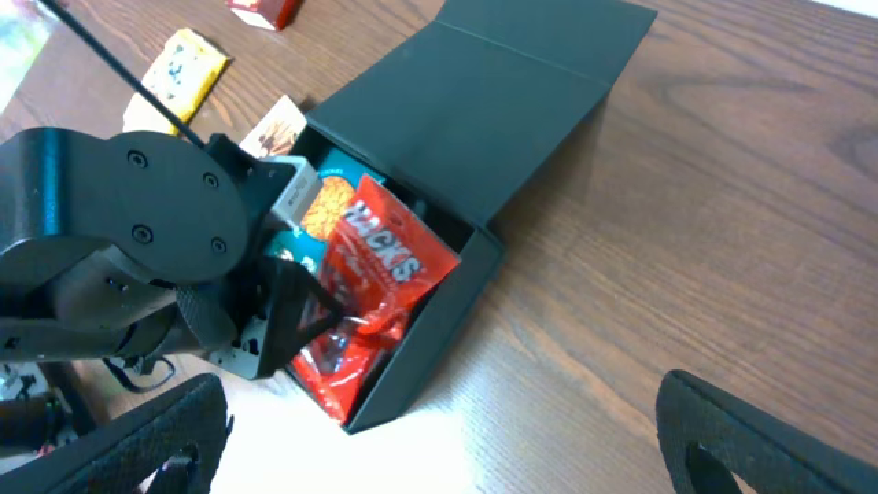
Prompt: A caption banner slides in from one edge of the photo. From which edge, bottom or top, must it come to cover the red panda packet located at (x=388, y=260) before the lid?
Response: bottom

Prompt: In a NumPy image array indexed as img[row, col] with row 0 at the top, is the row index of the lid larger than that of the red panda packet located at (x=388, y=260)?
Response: no

